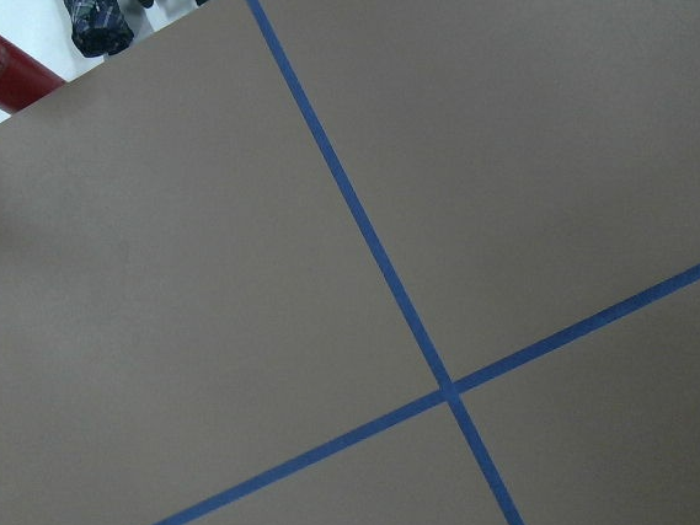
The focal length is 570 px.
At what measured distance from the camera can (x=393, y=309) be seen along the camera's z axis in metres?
0.440

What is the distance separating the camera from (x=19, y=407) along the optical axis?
0.488 metres

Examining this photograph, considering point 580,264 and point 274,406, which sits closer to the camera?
point 580,264

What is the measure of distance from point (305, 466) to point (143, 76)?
365 millimetres

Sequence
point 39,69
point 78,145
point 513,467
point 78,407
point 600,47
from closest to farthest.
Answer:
point 513,467 < point 600,47 < point 78,407 < point 78,145 < point 39,69

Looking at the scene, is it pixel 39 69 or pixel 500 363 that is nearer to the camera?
pixel 500 363

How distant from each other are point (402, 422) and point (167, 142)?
309mm

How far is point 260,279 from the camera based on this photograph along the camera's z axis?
465mm

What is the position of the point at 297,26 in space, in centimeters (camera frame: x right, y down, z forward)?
(-4.5, -20.3, 49.6)

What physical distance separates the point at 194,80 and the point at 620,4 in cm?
35.5

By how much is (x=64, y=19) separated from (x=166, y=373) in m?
0.446

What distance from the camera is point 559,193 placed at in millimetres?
430

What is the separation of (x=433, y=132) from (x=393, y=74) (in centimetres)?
6.1

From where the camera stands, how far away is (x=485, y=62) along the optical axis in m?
0.458

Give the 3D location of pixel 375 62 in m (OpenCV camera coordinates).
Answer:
(0.021, -0.166, 0.476)

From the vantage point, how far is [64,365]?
1.594 ft

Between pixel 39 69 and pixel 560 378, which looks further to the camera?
pixel 39 69

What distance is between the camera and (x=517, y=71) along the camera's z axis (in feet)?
1.481

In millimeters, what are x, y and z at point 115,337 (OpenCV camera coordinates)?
(-197, 63, 481)

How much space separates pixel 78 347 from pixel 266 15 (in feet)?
1.077

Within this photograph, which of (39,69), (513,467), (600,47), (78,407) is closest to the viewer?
(513,467)

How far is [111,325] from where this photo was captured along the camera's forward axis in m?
0.484

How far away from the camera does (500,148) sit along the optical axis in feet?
1.458
